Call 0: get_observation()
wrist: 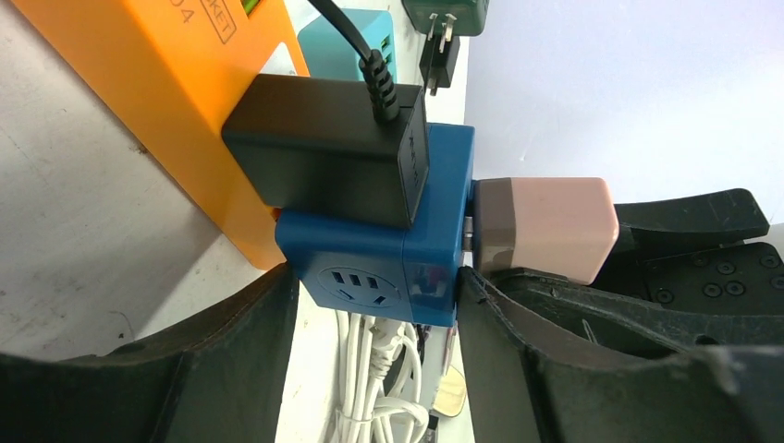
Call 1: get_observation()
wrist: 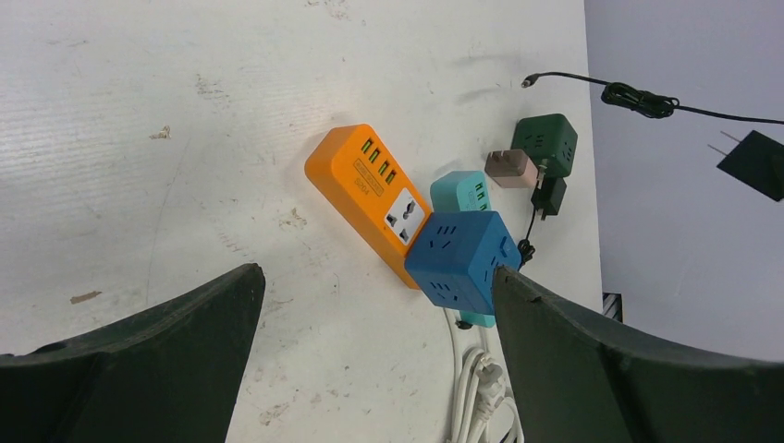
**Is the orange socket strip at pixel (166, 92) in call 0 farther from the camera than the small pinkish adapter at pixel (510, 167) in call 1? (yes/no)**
No.

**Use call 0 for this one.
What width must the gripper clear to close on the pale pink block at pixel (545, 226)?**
Approximately 4.5 centimeters.

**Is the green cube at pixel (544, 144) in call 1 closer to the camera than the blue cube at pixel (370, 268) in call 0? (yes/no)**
No.

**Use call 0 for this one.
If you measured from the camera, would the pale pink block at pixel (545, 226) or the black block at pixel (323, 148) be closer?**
The black block.

